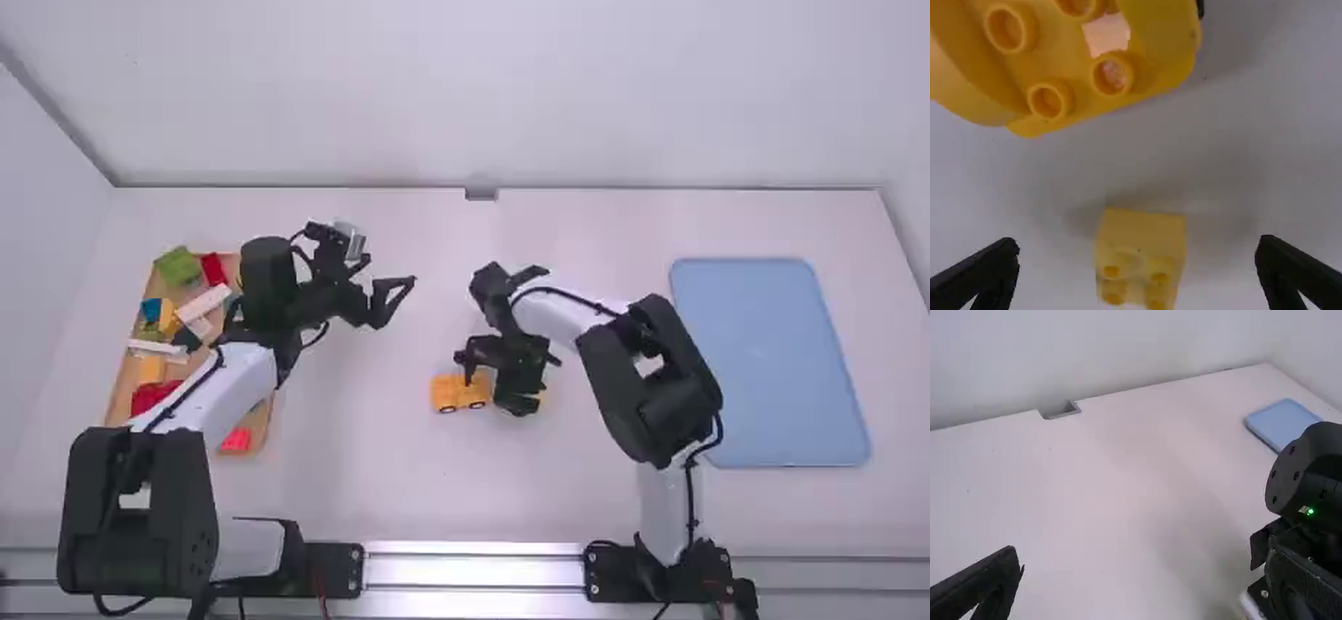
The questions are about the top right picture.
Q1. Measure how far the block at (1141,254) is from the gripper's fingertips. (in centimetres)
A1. about 1 cm

